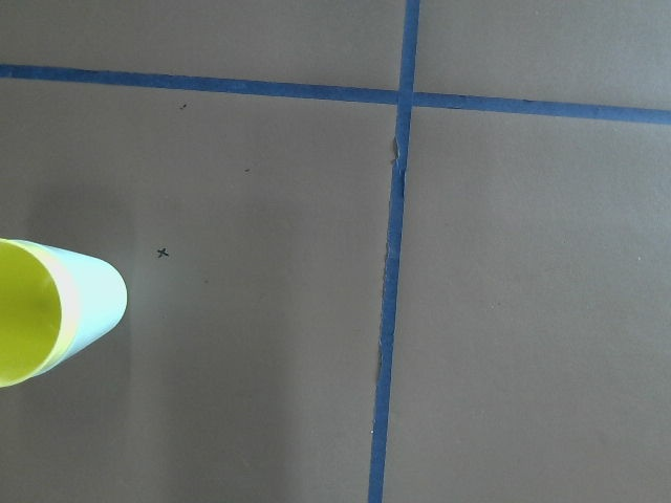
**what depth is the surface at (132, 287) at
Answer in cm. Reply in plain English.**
The depth is 34.7cm.

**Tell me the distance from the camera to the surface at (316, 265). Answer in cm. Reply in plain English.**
34.8cm.

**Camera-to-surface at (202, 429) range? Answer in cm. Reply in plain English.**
Roughly 34.7cm from the viewpoint.

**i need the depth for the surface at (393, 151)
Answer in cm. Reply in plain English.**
The surface at (393, 151) sits about 34.8cm away.

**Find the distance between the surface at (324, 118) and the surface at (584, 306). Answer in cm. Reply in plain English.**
roughly 23.0cm

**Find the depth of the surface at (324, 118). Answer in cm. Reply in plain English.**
Depth: 34.8cm.

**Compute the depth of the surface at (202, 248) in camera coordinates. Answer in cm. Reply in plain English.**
Close to 34.8cm.

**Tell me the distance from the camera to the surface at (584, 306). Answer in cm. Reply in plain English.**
34.7cm from the camera.

